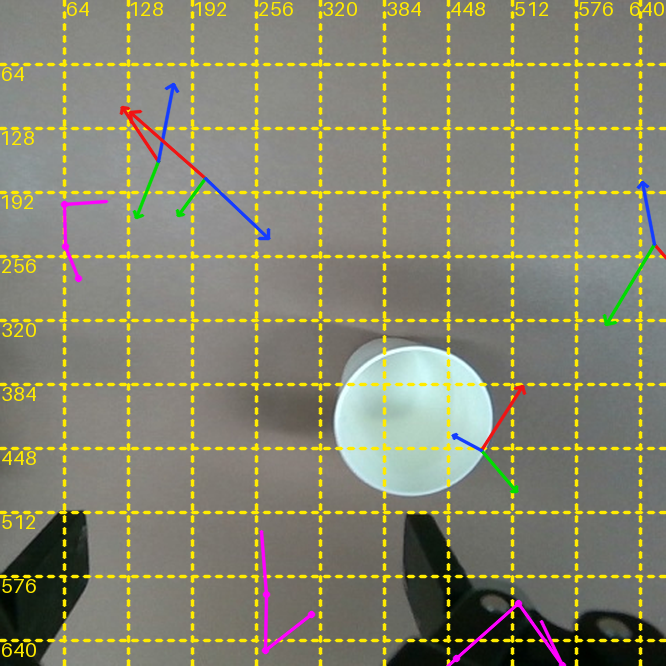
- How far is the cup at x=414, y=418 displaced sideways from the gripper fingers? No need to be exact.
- 10 centimeters to the right
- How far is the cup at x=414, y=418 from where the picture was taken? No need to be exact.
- around 34 centimeters
